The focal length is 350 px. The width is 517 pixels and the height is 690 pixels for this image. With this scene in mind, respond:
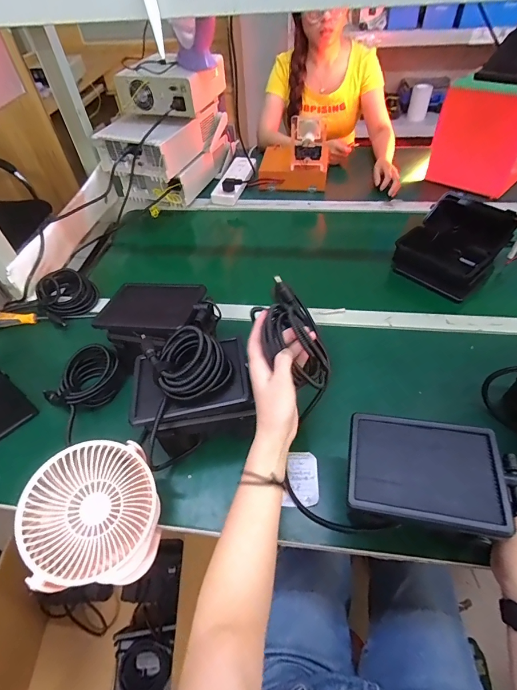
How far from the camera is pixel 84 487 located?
1.358 ft

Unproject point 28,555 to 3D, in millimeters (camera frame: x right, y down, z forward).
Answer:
(-243, 222, 374)

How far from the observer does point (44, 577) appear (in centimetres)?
37.3

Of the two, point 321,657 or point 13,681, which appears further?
point 13,681

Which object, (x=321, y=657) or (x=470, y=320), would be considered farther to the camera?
(x=470, y=320)

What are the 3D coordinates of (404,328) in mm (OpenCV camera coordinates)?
(283, -32, 690)

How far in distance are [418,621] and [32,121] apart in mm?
2206

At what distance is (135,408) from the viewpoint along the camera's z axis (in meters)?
0.475

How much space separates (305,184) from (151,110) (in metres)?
0.452

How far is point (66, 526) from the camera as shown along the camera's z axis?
392 mm

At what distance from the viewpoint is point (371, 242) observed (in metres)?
1.441

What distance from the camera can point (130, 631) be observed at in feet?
2.875

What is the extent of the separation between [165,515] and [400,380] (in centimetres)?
44.3

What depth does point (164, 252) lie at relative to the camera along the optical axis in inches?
43.08

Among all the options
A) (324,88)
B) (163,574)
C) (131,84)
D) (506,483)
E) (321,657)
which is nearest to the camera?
(506,483)

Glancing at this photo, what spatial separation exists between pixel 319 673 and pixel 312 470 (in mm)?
278

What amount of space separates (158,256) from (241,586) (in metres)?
0.948

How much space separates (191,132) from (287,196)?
31.6 cm

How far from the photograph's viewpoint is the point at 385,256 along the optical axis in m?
0.837

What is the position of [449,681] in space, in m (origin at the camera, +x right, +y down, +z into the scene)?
(0.266, 0.468, 0.493)

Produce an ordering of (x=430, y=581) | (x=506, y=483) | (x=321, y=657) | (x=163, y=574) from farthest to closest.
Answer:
(x=163, y=574)
(x=430, y=581)
(x=321, y=657)
(x=506, y=483)

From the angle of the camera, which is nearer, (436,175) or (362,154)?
(436,175)

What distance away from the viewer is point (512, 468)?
0.388 m
